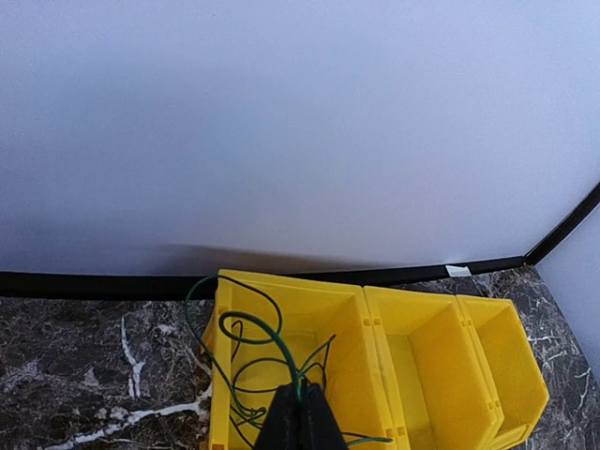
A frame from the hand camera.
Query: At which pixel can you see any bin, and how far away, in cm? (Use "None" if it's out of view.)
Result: x=291, y=281, 24.0 cm
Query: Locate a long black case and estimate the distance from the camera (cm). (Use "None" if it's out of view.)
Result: None
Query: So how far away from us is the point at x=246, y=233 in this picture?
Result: The depth is 29.4 cm.
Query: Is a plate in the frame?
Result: no
